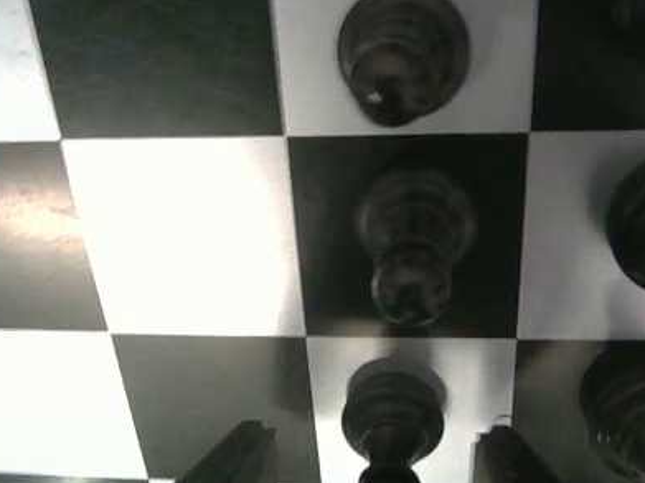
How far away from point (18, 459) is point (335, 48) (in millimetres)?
95

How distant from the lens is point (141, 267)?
0.324 feet

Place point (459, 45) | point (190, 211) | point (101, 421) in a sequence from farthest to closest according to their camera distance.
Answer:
point (101, 421)
point (190, 211)
point (459, 45)

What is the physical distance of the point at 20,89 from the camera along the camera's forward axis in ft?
0.293

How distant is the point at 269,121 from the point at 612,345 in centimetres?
5.9

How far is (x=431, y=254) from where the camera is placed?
0.070m

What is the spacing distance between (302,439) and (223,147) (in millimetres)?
51

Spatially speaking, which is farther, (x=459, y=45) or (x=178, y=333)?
(x=178, y=333)

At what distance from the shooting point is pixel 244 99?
0.085 m

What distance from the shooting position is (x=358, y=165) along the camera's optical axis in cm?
8.6

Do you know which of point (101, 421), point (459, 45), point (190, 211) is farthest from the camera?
point (101, 421)

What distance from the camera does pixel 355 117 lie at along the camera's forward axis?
0.273 feet

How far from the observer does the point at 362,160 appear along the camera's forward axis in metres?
0.086

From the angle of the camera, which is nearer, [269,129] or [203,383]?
[269,129]

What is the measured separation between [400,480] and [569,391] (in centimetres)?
3.1

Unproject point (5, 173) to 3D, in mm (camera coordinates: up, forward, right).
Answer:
(10, 95, -45)

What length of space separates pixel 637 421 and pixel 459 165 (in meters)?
0.044

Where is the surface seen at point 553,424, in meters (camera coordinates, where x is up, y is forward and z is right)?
(-0.029, 0.100, 0.037)

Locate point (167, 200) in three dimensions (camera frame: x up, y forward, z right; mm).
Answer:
(6, 93, -22)

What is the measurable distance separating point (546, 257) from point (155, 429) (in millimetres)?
71

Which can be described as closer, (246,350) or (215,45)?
(215,45)

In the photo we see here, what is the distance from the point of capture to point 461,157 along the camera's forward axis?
0.274 feet

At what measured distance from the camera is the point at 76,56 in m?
0.086
